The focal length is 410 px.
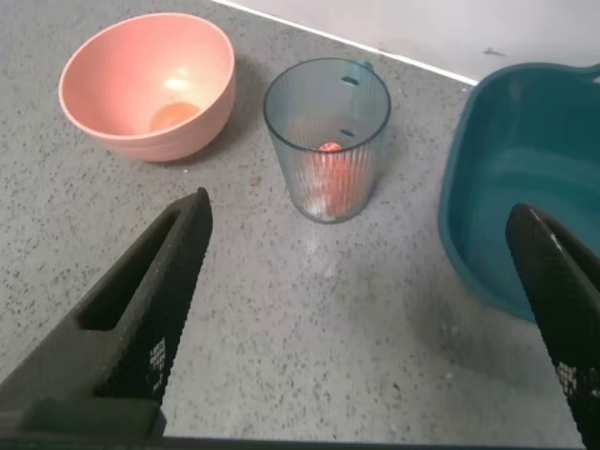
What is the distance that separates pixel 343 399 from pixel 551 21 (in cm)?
34.1

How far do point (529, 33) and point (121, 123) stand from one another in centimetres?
37.4

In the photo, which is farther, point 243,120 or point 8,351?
point 243,120

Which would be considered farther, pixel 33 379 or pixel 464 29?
pixel 464 29

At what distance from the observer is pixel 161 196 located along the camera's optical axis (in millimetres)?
373

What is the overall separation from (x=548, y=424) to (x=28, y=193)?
465 millimetres

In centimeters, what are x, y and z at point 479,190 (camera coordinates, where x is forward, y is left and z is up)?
(33.7, -15.3, 2.9)

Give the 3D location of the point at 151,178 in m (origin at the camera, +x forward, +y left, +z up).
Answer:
(0.383, 0.136, 0.043)

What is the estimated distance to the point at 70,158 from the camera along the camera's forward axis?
1.317ft

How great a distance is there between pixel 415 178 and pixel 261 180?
138mm

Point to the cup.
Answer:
[328, 138]

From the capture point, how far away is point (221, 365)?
0.981 feet

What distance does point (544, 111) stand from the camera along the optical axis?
0.326 meters

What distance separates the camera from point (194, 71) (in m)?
0.395

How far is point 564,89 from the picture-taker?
310 mm

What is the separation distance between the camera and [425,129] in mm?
383

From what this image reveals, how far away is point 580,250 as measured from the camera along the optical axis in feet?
0.302

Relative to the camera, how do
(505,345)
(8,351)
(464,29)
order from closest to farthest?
(505,345) < (8,351) < (464,29)
